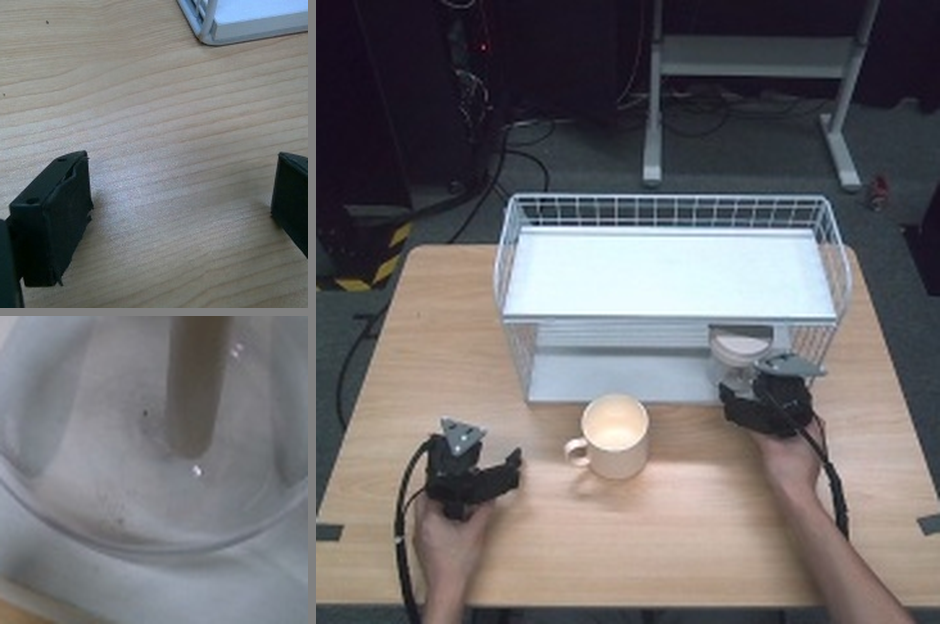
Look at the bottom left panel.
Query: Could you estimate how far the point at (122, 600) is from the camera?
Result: About 0.112 m.
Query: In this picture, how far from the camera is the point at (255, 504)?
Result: About 0.103 m.
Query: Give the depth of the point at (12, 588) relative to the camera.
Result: About 0.115 m.
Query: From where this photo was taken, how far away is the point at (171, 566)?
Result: About 0.116 m.
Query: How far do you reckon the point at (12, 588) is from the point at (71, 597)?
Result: About 0.012 m.
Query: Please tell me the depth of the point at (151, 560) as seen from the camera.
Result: About 0.113 m.
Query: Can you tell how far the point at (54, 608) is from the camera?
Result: About 0.115 m.
